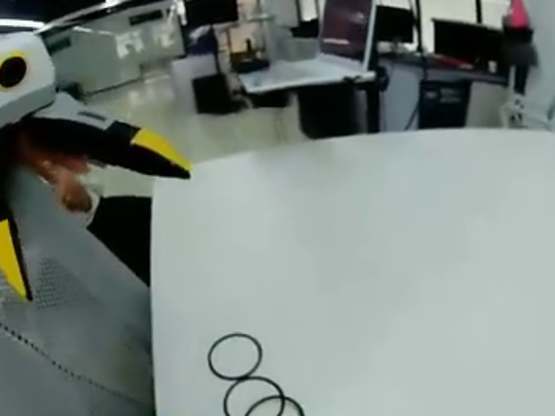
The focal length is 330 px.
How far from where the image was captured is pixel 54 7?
377.5 cm

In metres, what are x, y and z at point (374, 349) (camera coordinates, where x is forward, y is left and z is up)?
(0.239, -0.079, -0.108)

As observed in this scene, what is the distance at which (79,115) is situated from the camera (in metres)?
0.194

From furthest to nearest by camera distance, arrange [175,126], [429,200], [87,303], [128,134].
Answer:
[175,126] > [429,200] > [87,303] > [128,134]

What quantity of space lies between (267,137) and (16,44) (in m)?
2.801

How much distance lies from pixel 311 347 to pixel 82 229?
0.228m

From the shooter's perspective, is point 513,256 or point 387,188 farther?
point 387,188

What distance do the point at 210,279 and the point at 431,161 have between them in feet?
1.421

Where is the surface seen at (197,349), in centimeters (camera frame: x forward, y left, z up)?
(24.7, 6.4, -11.4)

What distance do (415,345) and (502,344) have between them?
88mm

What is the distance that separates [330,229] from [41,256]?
0.297 metres

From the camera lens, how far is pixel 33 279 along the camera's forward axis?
20.0 centimetres

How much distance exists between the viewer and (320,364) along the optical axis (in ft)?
0.757

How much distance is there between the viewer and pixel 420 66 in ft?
6.003

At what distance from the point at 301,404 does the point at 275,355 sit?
1.87 inches

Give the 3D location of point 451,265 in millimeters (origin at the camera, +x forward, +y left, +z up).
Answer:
(316, -186, -54)

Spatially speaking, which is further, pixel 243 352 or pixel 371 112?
pixel 371 112

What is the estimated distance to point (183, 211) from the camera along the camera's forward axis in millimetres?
436

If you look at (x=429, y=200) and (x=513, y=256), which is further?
(x=429, y=200)

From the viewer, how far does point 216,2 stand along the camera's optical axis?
10.220ft

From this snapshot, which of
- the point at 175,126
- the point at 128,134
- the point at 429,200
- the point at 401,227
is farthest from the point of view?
the point at 175,126

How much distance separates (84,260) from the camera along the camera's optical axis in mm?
258

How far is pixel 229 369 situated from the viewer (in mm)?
230
